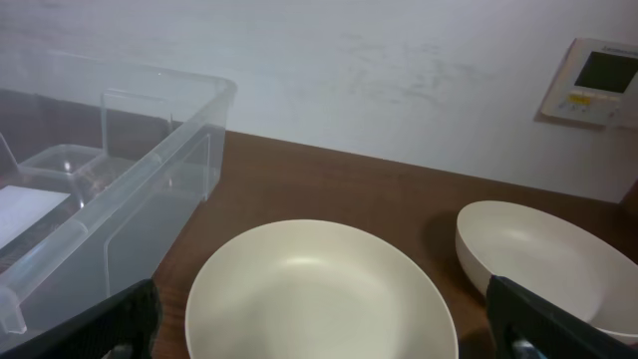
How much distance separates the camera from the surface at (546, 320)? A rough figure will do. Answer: Somewhere near 7 centimetres.
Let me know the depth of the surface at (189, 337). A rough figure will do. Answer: That's 21 centimetres.
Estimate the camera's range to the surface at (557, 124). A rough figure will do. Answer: 56 centimetres or so.
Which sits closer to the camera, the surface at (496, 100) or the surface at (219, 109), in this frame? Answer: The surface at (219, 109) is nearer.
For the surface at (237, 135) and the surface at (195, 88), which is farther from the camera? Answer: I'd go with the surface at (237, 135).
